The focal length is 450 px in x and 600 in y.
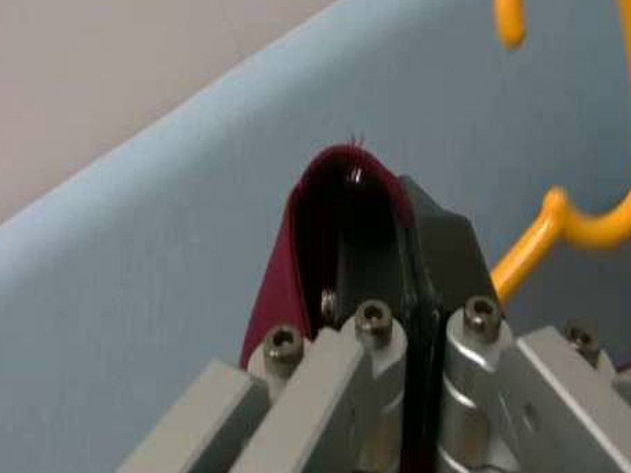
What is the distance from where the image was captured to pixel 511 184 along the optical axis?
0.624 m

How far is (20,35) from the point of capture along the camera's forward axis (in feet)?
1.891

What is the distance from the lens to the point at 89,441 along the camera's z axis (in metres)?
0.620

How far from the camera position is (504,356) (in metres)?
0.084

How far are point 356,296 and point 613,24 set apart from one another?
66.5 cm

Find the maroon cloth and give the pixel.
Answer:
(307, 234)

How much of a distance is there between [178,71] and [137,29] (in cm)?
6.4

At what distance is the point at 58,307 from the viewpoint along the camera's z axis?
56.0cm

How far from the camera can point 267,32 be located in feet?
2.100

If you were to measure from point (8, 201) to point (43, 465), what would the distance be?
267 mm

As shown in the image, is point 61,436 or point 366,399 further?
point 61,436

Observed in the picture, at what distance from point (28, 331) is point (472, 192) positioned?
582 mm

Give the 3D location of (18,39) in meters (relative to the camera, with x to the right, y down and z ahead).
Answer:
(-0.372, -0.186, 0.578)

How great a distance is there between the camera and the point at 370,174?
0.426 feet

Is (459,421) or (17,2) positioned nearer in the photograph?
(459,421)

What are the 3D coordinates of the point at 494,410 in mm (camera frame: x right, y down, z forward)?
(36, 26, 89)

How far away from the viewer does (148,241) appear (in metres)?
0.556
